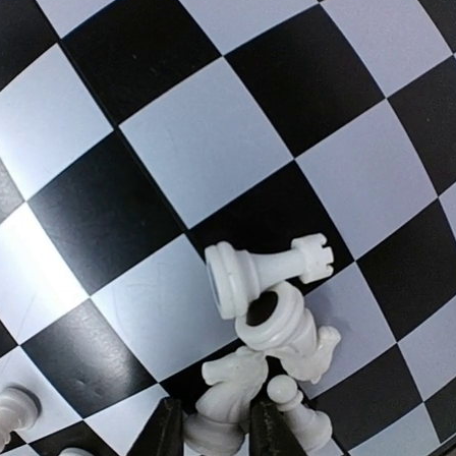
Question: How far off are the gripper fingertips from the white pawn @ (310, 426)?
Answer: 3 centimetres

